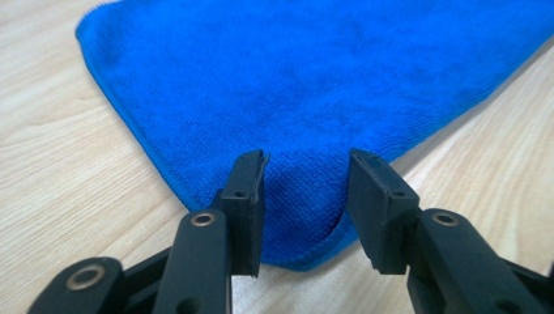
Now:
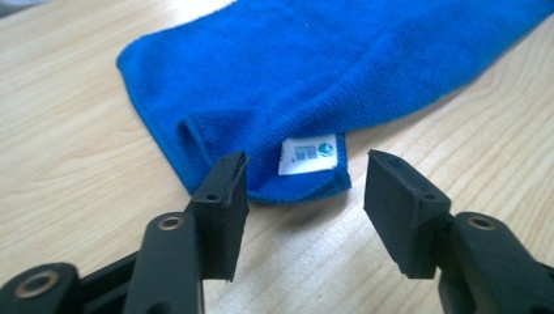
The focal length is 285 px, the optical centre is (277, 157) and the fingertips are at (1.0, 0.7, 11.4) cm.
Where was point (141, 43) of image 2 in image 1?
[99, 13]
